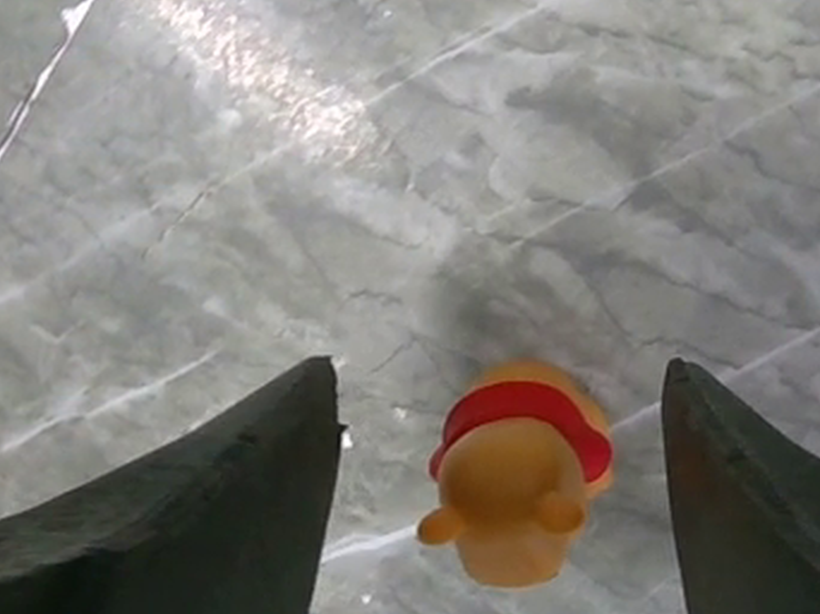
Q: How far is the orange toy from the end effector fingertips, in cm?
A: ~1.7 centimeters
